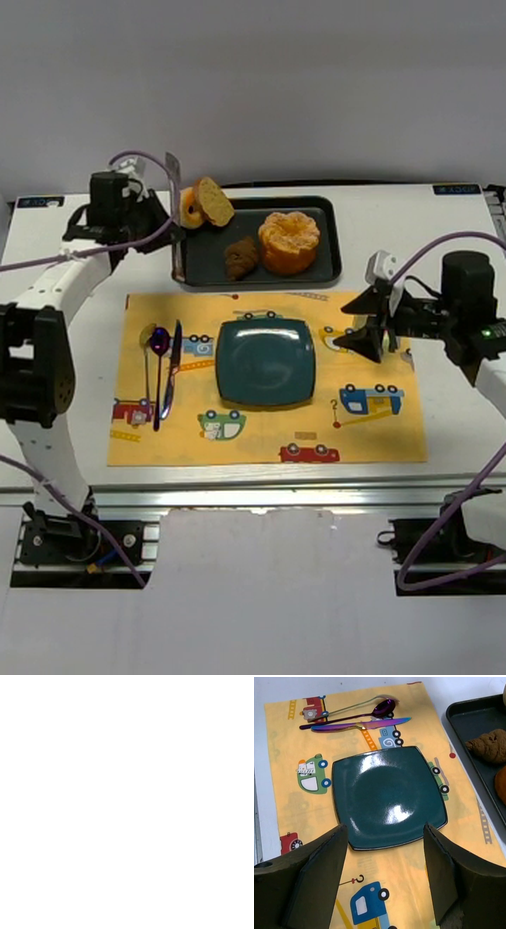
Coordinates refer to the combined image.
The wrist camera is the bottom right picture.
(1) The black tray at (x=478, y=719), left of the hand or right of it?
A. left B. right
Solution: B. right
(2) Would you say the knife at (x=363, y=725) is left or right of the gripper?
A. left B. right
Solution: A. left
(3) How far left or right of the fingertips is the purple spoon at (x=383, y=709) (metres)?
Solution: left 0.020 metres
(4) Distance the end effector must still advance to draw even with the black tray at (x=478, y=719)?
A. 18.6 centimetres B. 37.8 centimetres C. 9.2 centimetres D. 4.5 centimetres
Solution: B. 37.8 centimetres
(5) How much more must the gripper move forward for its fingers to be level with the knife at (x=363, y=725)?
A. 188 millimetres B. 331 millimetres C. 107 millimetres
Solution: B. 331 millimetres
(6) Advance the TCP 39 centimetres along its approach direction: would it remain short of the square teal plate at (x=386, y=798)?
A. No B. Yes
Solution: A. No
